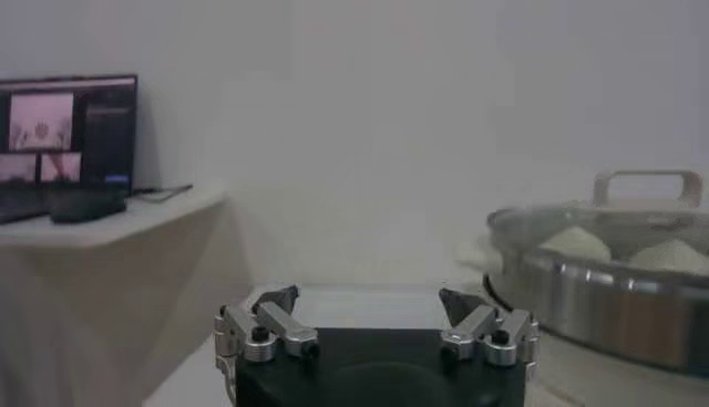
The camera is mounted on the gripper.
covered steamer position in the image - 598,299
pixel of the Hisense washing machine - Not in frame
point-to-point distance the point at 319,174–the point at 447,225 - 28.1 cm
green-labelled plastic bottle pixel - Not in the image
